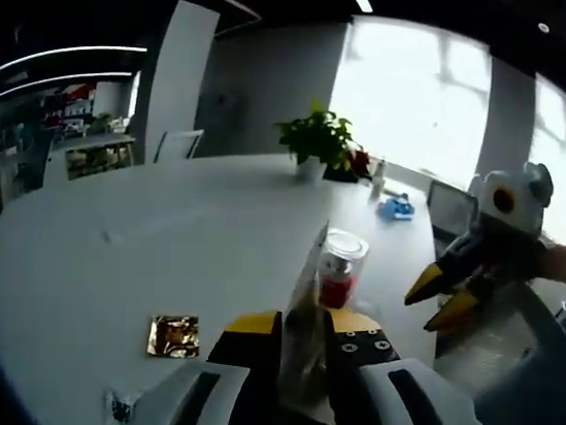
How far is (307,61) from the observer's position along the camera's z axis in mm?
2144

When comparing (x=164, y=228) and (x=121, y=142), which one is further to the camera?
(x=121, y=142)

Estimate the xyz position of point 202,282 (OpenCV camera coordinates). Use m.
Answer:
(-0.125, 0.106, 0.308)

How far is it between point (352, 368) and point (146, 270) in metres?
0.346

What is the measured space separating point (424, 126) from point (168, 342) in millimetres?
2430

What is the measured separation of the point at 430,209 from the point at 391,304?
133.0 centimetres

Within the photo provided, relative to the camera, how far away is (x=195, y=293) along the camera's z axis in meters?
0.283

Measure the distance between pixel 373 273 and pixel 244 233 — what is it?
0.283 meters

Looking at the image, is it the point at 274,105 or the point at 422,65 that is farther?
the point at 274,105

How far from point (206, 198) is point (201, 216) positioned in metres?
0.120

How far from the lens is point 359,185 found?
1.169 m

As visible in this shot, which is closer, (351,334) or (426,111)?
(351,334)

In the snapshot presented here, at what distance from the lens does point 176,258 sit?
34.6 cm

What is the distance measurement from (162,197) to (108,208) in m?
0.170

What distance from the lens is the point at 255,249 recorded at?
0.420 meters

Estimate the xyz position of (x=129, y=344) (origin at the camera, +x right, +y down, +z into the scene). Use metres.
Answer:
(-0.185, 0.152, 0.175)

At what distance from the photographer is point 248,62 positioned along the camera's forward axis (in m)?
2.460

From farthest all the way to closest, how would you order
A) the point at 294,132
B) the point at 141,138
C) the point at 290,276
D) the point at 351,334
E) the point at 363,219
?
1. the point at 141,138
2. the point at 294,132
3. the point at 363,219
4. the point at 290,276
5. the point at 351,334

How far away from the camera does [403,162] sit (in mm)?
1980

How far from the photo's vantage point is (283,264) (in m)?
0.388

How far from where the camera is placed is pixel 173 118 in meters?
2.246

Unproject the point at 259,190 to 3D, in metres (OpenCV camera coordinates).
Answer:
(-0.083, -0.077, 0.761)

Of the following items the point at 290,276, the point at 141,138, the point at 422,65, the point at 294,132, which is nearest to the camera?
the point at 290,276
